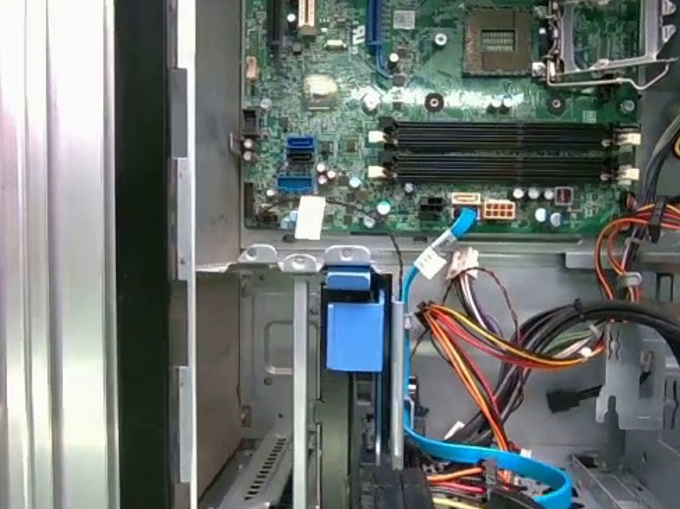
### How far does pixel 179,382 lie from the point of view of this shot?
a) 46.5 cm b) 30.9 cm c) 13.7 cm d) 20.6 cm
d

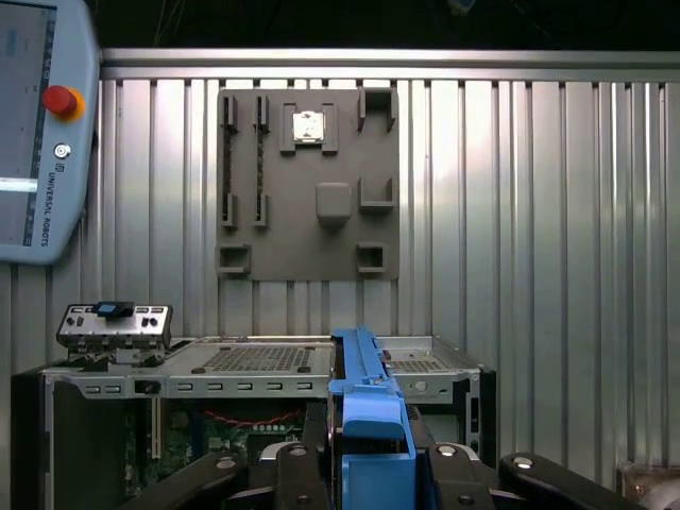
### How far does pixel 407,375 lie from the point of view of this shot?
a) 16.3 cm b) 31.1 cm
b

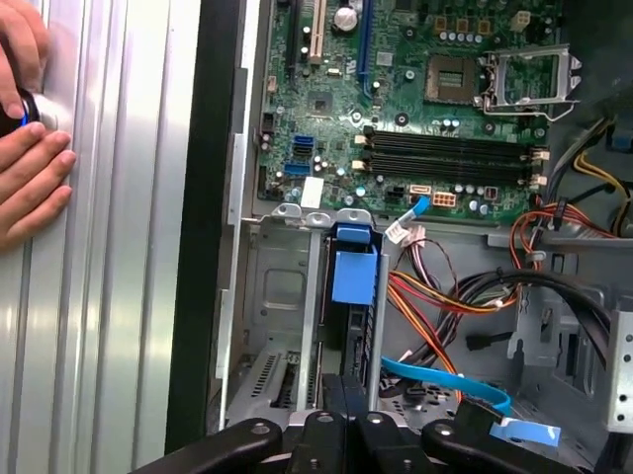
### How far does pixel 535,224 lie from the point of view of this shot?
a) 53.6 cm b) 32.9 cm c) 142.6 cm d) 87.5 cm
b

